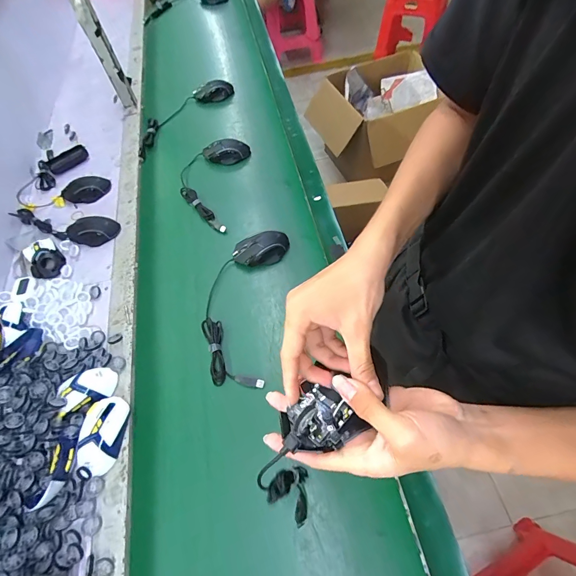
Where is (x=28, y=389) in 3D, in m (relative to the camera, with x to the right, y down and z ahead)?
(-0.432, 0.169, 0.579)

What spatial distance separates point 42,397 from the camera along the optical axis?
1.891 feet

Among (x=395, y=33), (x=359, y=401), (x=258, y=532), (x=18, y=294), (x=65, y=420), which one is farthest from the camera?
(x=395, y=33)

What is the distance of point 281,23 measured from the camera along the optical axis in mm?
2040

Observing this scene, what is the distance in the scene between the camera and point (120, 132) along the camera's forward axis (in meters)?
1.01

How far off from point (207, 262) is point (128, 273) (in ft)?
0.56

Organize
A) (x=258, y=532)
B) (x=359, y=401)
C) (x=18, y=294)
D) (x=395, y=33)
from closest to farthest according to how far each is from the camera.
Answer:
(x=359, y=401)
(x=258, y=532)
(x=18, y=294)
(x=395, y=33)

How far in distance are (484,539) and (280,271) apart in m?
0.98

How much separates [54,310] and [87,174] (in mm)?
398

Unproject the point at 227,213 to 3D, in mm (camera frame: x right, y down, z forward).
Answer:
(-138, -170, 793)

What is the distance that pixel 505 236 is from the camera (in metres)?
0.26

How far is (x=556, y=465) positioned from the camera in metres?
0.27

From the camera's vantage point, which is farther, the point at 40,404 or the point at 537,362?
the point at 40,404

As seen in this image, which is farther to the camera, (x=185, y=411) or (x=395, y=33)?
(x=395, y=33)

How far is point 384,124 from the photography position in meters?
1.37

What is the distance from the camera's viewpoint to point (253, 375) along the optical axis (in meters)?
0.60

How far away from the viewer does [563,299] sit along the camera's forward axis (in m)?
0.24

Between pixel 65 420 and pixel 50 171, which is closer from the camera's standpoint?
pixel 65 420

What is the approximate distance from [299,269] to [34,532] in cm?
58.7

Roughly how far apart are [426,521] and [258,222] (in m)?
0.61

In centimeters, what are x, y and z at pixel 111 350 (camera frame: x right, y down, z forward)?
(-32.8, 11.6, 64.8)

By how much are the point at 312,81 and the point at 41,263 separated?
1.96m

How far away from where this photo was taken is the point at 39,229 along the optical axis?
31.75 inches
